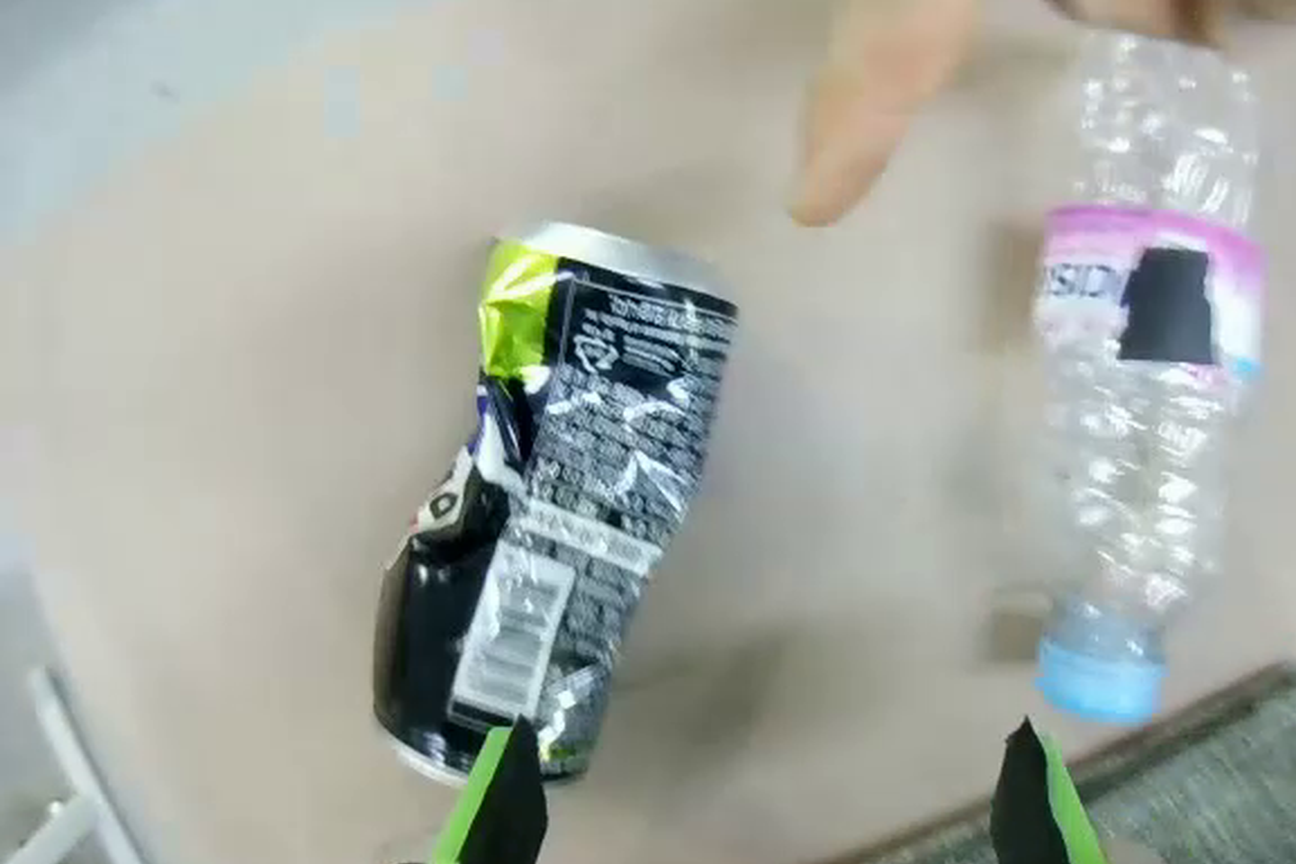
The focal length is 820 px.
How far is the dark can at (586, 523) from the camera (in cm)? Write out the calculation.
Real size ≈ 4.6 cm
Edges: (443, 477), (664, 549)
Apparent size = √((664 - 443)² + (549 - 477)²) = 232 px
Distance from the camera = focal length · real size / apparent size = 820 · 4.6 / 232 = 16.3 cm
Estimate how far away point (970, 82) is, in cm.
18.1
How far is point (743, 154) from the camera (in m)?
0.18
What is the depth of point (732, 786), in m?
0.21
